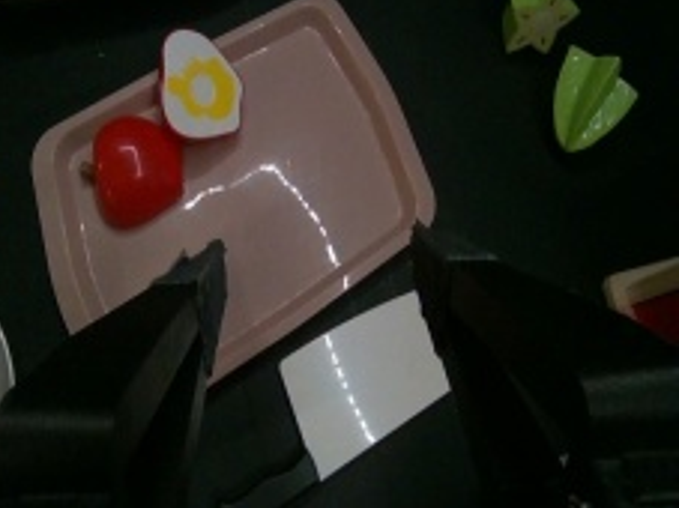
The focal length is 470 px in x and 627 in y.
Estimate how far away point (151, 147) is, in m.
0.286
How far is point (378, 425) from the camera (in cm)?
27.4
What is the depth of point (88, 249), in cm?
28.8
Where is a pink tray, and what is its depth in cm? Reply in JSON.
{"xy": [324, 180], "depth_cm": 31.6}
